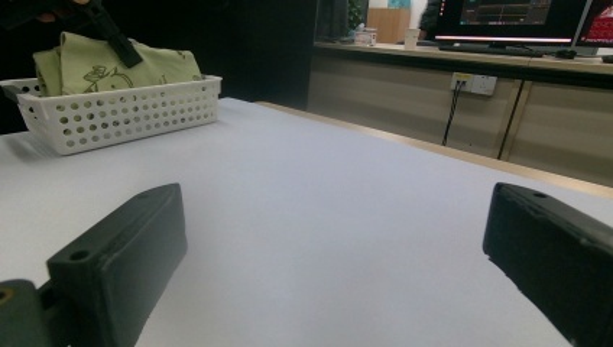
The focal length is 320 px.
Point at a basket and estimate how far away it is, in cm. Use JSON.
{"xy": [84, 122], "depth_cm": 39.7}
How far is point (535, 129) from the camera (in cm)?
131.1
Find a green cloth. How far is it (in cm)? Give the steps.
Location: (81, 68)
Edge pixels: (36, 66), (187, 50)
Size in pixels = sqrt((187 - 36)^2 + (66 - 50)^2) = 152 px
Real size: about 20.0 cm
Depth = focal length * real size / size in pixels = 320 * 20.0 / 152 = 42.1 cm
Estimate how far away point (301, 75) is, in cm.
138.8
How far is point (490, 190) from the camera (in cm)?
34.0
